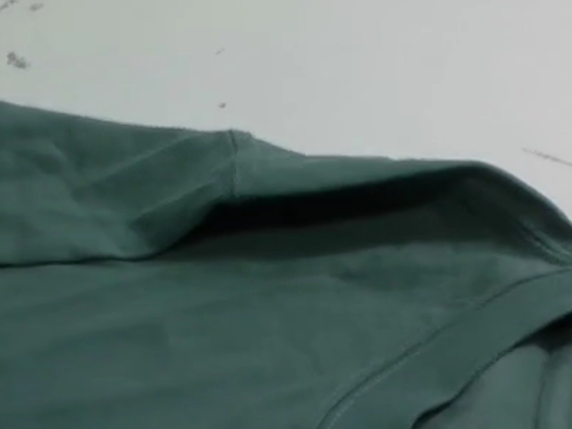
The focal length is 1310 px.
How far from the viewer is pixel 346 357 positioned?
37.9 cm

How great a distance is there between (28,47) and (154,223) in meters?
0.174

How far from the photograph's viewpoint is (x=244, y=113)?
1.652ft

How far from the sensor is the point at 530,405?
1.158 feet

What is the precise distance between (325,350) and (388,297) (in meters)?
0.034

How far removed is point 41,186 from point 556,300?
186mm

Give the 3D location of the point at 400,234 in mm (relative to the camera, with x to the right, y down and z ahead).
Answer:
(37, 6, 431)

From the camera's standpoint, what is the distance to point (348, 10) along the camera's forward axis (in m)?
0.578

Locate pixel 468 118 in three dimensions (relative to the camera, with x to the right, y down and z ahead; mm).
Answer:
(66, -35, 486)

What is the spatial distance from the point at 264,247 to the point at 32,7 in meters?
0.243

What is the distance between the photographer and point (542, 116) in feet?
1.581

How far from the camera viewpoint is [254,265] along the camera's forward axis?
421 mm

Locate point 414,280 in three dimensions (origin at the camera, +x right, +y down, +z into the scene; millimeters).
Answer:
(40, 21, 413)

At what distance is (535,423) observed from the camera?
1.134ft

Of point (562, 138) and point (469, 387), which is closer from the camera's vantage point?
point (469, 387)

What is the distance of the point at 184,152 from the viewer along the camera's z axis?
462 mm

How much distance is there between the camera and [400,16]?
0.569 meters

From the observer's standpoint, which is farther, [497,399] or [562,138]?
[562,138]

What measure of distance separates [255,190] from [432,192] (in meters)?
0.058

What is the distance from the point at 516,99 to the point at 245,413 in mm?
193
